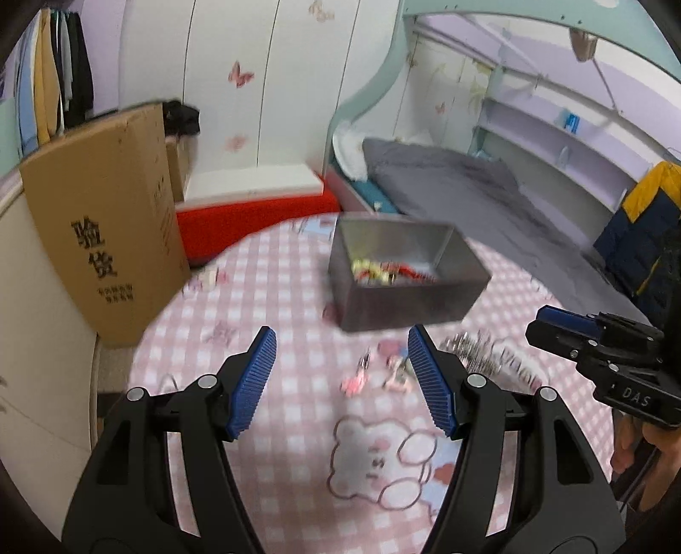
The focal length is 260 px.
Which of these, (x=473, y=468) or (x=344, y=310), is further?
(x=344, y=310)

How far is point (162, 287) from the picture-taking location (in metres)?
0.70

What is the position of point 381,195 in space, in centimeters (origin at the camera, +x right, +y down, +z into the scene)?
(16.7, -28.8, 109.2)

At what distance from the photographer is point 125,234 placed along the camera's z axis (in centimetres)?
53.8

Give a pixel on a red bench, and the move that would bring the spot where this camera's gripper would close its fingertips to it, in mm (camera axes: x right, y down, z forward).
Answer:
(254, 213), offset (-372, -244, 935)

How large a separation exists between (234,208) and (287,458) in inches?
40.41

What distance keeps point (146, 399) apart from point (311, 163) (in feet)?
4.85

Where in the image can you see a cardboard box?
(102, 238)

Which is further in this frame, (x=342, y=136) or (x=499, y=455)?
(x=342, y=136)

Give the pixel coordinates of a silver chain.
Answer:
(476, 354)

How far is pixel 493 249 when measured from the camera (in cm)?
79.8

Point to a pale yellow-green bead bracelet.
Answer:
(370, 271)

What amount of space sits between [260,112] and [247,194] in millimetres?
445

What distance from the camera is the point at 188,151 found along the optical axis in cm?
102.9

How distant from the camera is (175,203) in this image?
0.91 metres

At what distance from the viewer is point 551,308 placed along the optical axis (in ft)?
0.49

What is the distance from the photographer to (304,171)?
4.192 feet

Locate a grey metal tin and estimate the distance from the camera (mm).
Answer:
[408, 298], 214 mm

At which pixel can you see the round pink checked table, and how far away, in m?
(276, 425), 0.160 m

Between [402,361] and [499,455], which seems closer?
[499,455]

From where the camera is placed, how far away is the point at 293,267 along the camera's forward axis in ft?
0.95

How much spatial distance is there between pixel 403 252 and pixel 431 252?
40 mm

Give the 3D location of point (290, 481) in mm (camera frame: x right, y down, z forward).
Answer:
(-35, 147, 129)
